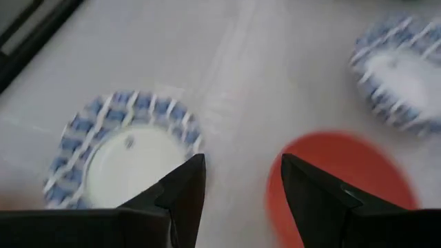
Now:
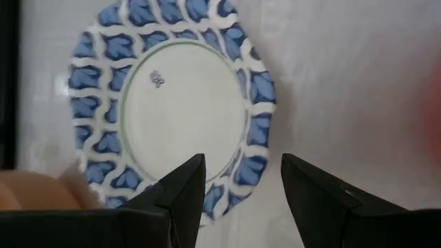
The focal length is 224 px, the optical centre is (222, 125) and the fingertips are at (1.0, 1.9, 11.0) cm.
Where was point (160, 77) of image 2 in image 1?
[131, 143]
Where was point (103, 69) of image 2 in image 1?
[97, 124]
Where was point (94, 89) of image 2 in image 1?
[85, 133]
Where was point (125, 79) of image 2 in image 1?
[106, 134]
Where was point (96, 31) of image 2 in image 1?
[107, 103]
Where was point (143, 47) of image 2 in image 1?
[129, 123]
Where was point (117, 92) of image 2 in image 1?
[96, 142]
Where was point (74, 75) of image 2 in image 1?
[77, 121]
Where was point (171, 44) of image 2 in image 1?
[148, 128]
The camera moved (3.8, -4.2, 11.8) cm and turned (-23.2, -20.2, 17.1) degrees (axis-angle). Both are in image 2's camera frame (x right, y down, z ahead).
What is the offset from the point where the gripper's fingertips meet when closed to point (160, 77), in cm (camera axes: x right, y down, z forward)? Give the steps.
In image 1: (131, 143)
Lens distortion: small
Without the rotation = (131, 143) rotated by (23.2, 20.2, -17.1) degrees = (208, 66)
Disparity in x = 208 - 160 = 48 px
Pixels from centre = 208 - 222 = -14 px
Depth = (focal length * move right - pixels from centre * move ahead) / disparity = (224 * 3.8 - (-14) * 11.8) / 48 = (851.2 - (-165.2)) / 48 = 1016.4 / 48 = 21.2 cm
Right of the camera = (x - centre x) * depth / focal length = (160 - 222) * 21.2 / 224 = -5.9 cm
Down from the camera = (y - centre y) * depth / focal length = (77 - 125) * 21.2 / 224 = -4.5 cm
From the fingertips = (right, down, depth) - fingertips = (-5.9, -4.5, 21.2) - (1.0, 1.9, 11.0) = (-6.9, -6.4, 10.2) cm
Would the fingertips close on that exact spot? no
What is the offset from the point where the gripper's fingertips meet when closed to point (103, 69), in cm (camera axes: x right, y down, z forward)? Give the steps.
In image 1: (97, 124)
Lens distortion: small
Without the rotation = (97, 124) rotated by (23.2, 20.2, -17.1) degrees = (174, 59)
Disparity in x = 174 - 103 = 71 px
Pixels from centre = 174 - 222 = -48 px
Depth = (focal length * move right - pixels from centre * move ahead) / disparity = (224 * 3.8 - (-48) * 11.8) / 71 = (851.2 - (-566.4)) / 71 = 1417.6 / 71 = 20.0 cm
Right of the camera: about -10.8 cm
Down from the camera: about -5.1 cm
From the fingertips = (right, down, depth) - fingertips = (-10.8, -5.1, 20.0) - (1.0, 1.9, 11.0) = (-11.8, -7.0, 9.0) cm
Would the fingertips close on that exact spot? no
